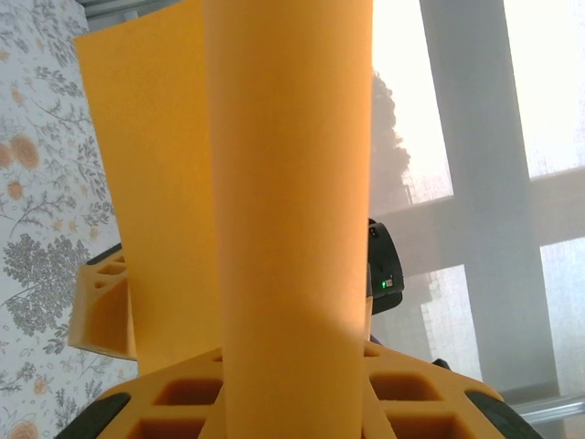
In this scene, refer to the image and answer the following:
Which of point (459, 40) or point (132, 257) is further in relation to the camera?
point (459, 40)

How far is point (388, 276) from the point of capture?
0.25 m

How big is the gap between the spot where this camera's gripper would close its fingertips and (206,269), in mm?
39

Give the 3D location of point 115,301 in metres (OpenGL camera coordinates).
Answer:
(-0.064, -0.030, -0.133)

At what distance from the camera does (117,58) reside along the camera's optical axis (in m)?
0.10

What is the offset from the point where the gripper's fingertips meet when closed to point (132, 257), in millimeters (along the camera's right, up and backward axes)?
(-55, 22, -28)

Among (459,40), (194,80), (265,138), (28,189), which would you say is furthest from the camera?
(459,40)

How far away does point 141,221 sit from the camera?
115mm

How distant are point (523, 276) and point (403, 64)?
1.683 feet

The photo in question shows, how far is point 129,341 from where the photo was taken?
13.8 centimetres

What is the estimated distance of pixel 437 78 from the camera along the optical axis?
68.7 centimetres

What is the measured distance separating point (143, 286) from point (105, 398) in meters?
0.06

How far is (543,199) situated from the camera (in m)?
0.73

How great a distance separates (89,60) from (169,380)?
9.4 centimetres

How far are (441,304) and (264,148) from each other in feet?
2.70

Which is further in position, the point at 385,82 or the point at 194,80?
the point at 385,82

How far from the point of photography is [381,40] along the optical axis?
0.68 meters

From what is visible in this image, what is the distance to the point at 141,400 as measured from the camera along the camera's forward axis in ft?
0.20

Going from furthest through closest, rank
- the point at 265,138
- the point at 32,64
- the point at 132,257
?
the point at 32,64 → the point at 132,257 → the point at 265,138

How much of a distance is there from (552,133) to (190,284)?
832 mm

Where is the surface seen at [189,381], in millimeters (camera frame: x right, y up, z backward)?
(-20, -32, -71)

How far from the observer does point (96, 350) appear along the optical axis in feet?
0.42

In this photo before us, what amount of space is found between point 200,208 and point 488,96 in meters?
0.75

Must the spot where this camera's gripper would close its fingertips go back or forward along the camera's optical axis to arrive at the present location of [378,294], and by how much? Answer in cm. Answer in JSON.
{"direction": "forward", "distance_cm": 16.6}

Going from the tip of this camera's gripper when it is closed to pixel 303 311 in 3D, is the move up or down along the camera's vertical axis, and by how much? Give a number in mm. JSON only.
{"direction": "up", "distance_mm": 23}

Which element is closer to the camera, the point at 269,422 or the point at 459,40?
the point at 269,422

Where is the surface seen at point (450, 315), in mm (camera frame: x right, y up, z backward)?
(352, -208, -780)
